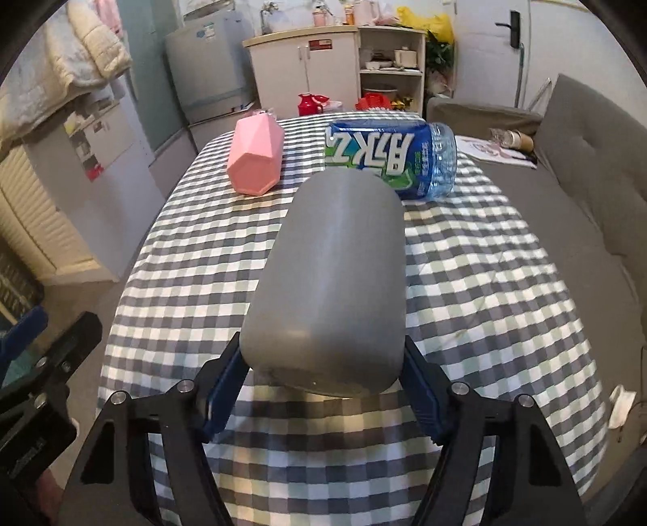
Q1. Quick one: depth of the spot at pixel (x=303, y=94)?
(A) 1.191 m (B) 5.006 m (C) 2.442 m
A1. (A)

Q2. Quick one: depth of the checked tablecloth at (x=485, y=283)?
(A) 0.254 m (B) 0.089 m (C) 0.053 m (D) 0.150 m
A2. (D)

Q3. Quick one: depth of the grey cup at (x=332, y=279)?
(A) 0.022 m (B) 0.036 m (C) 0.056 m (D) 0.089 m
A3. (D)

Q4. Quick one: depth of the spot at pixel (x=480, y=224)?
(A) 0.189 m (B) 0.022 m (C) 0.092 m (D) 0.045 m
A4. (A)

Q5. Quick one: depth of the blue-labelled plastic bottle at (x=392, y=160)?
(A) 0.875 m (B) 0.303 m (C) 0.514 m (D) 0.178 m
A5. (D)

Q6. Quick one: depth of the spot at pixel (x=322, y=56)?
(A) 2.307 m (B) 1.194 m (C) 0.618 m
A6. (B)

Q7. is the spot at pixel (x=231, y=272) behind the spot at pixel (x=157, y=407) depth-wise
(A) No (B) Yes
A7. (B)

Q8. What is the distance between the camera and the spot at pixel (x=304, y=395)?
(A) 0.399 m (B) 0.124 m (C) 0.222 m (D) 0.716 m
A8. (B)

